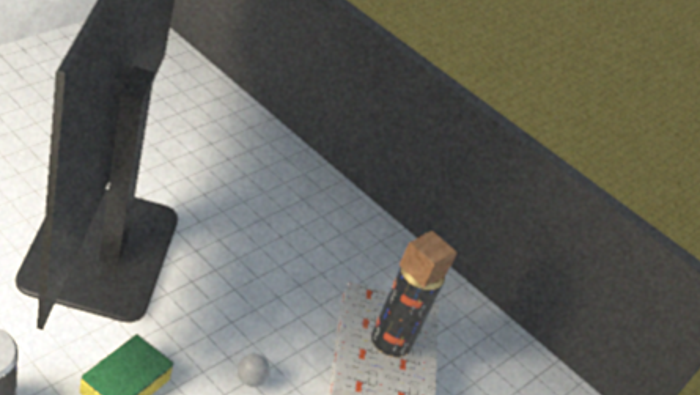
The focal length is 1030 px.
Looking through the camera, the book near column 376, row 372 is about 124 centimeters away.
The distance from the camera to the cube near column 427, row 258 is 115 centimeters.
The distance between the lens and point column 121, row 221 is 124 centimeters.
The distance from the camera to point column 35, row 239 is 128 centimeters.
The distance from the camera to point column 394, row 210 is 151 centimeters.
